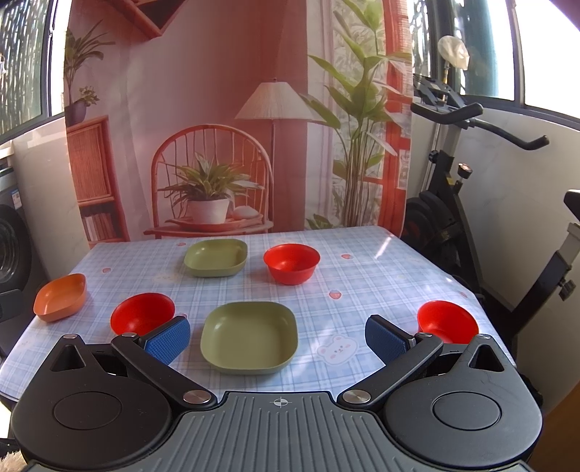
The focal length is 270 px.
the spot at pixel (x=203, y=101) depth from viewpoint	72.7 cm
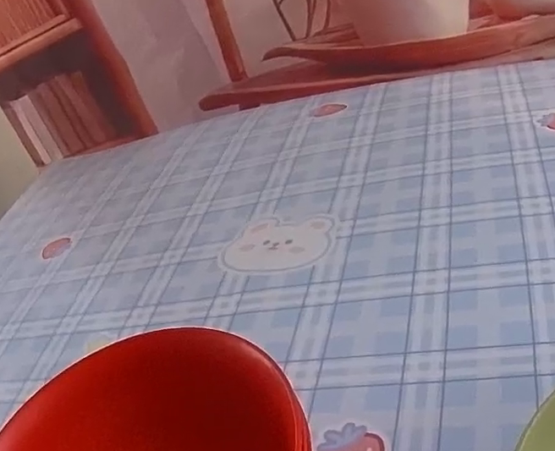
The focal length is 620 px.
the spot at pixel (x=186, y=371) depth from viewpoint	18.4 cm
